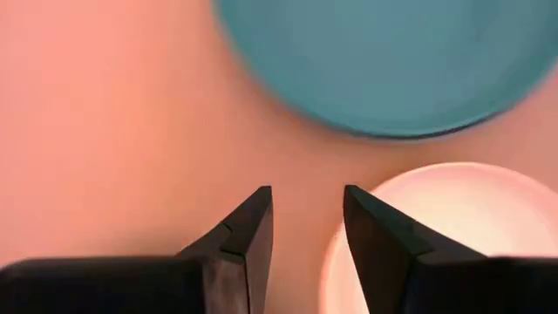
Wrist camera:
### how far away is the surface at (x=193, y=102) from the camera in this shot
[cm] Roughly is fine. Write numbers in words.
Twenty-two centimetres

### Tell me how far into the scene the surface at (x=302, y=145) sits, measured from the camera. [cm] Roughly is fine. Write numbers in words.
Twenty-two centimetres

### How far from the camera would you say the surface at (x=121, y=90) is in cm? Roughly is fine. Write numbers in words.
Twenty-three centimetres

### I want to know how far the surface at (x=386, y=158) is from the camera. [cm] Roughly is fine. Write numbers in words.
Twenty-one centimetres

